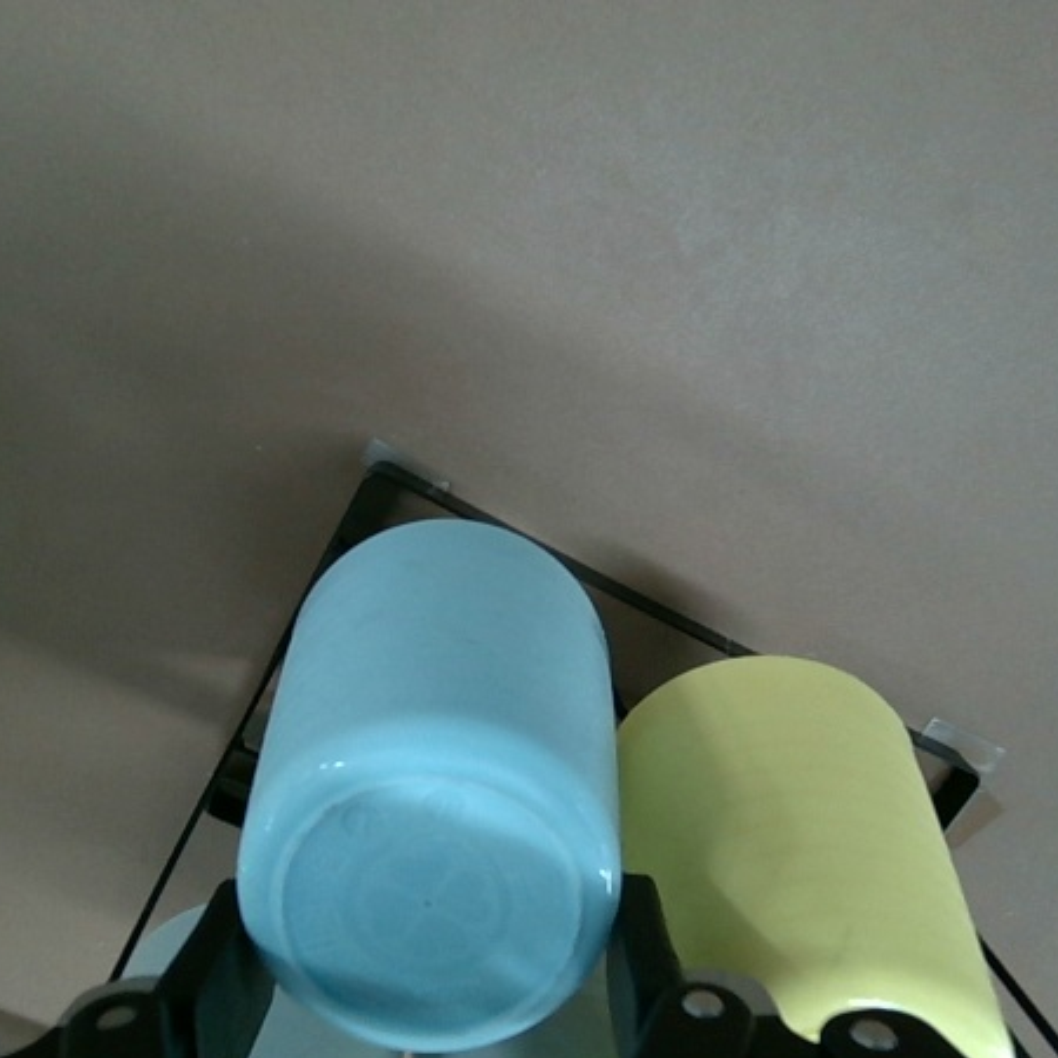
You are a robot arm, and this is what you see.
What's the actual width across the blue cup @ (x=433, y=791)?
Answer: About 5.5 centimetres
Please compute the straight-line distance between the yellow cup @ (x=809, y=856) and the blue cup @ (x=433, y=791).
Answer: About 7.9 centimetres
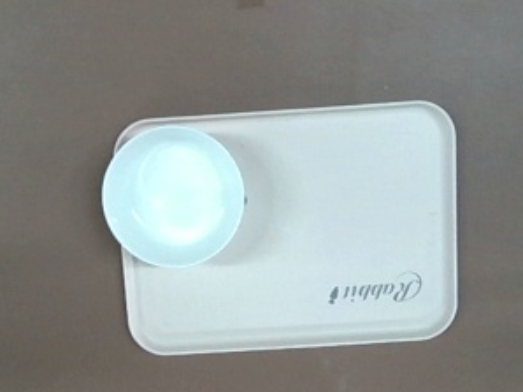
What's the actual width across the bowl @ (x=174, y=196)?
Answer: About 12.1 centimetres
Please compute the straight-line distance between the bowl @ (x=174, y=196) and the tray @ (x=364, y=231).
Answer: About 17.8 centimetres
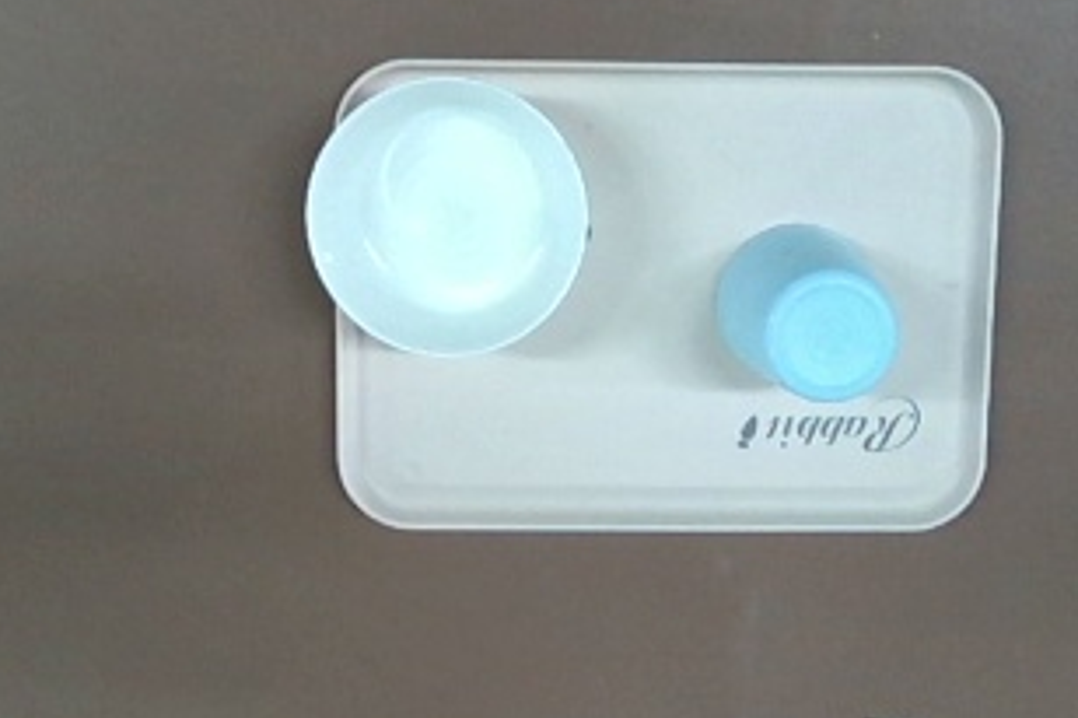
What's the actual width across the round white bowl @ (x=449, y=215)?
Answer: About 12.2 centimetres
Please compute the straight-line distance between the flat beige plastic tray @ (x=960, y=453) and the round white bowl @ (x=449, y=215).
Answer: About 27.0 centimetres
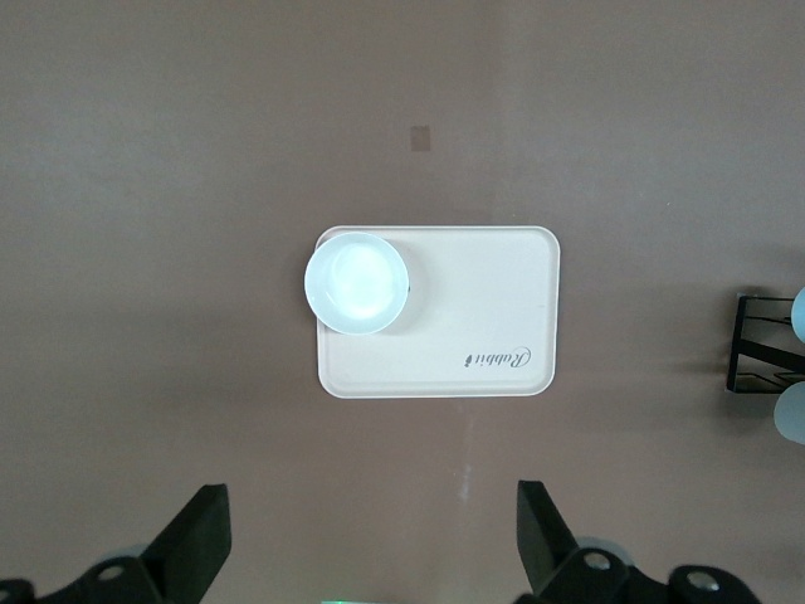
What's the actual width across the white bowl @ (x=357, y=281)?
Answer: About 12.0 centimetres
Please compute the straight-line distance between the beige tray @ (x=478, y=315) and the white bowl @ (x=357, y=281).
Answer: About 16.1 centimetres
